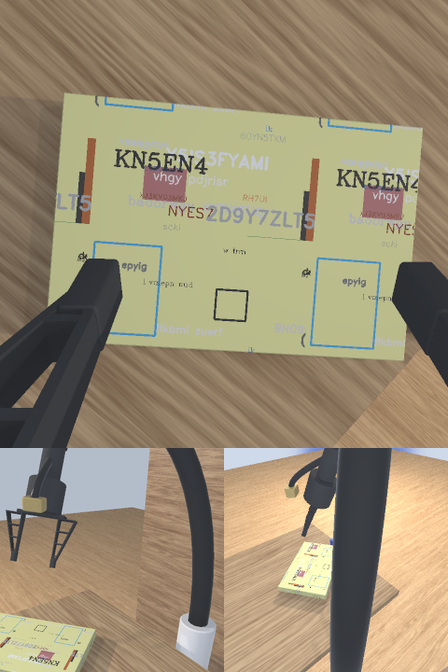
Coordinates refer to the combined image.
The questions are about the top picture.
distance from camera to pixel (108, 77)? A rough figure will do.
around 300 mm

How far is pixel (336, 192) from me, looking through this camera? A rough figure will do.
around 292 mm

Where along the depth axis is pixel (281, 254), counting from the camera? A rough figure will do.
around 289 mm

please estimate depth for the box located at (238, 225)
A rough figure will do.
around 286 mm

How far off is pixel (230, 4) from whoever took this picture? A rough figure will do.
around 308 mm

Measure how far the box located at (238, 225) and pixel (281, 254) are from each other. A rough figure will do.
around 37 mm

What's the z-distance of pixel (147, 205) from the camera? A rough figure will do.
around 280 mm

